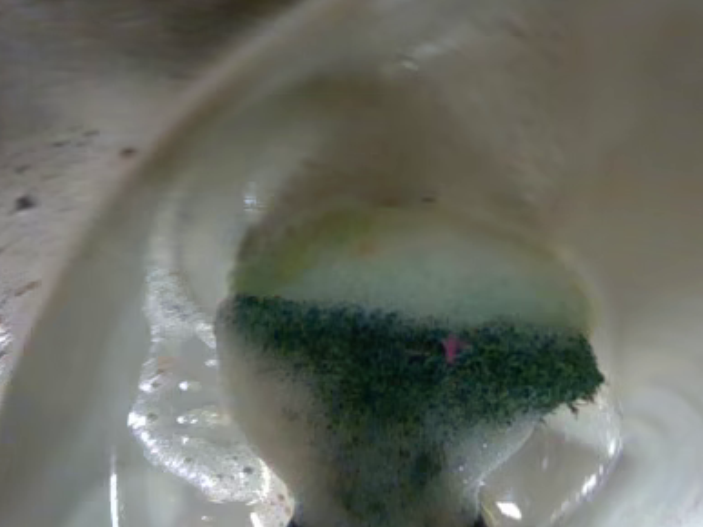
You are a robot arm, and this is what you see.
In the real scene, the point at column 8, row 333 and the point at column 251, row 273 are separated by 0.035 m, point to point.
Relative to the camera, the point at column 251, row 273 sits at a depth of 0.080 m.
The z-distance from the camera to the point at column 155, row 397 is 0.088 m.
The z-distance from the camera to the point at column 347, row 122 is 0.074 m.
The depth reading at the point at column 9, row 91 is 0.072 m.
